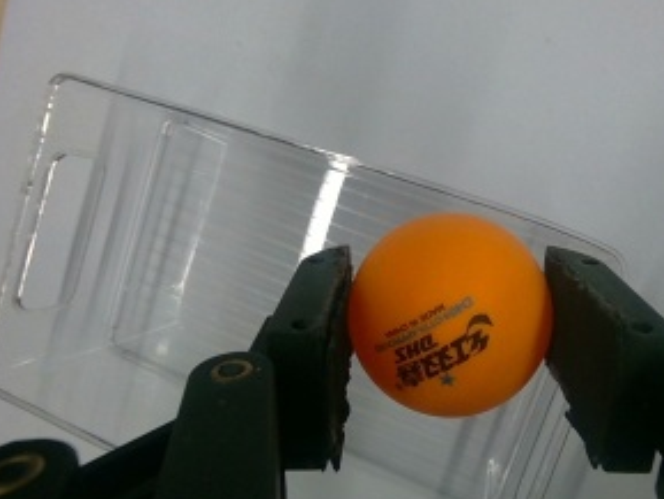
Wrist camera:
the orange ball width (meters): 0.03
